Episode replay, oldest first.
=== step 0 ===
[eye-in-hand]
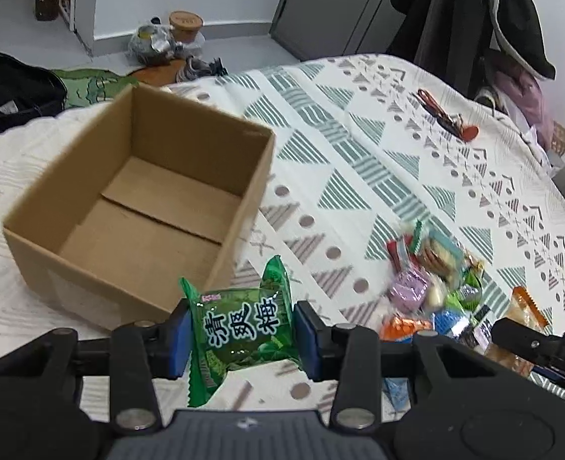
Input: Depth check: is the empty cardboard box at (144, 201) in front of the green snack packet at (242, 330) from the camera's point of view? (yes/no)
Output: No.
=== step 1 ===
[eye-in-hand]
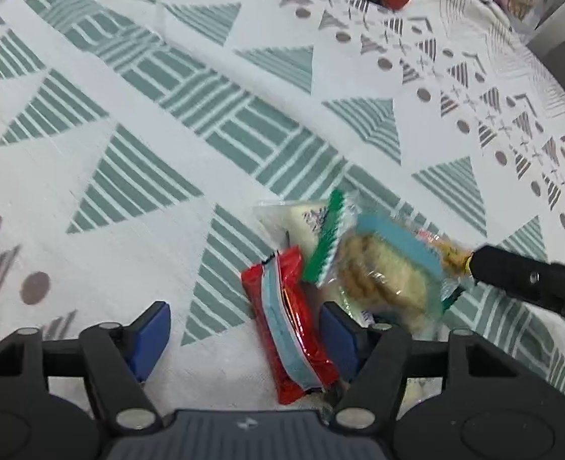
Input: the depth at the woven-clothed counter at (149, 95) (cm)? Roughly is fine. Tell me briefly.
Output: Somewhere near 23 centimetres.
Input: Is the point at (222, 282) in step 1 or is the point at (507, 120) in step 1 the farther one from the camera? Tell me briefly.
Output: Farther: the point at (507, 120) in step 1
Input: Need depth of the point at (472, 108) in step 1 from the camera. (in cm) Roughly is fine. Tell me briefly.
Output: Approximately 33 centimetres.
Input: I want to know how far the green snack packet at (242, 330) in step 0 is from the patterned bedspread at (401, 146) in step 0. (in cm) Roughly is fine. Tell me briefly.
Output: The distance is about 52 centimetres.
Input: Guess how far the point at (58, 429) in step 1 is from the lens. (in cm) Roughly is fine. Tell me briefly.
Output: Depth: 5 centimetres.
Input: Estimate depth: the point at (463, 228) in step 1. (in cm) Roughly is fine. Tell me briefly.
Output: About 24 centimetres from the camera.
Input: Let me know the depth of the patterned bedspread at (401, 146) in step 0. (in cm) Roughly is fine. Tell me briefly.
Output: Estimated at 57 centimetres.
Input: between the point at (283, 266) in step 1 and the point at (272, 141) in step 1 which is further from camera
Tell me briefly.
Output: The point at (272, 141) in step 1 is the farther one.
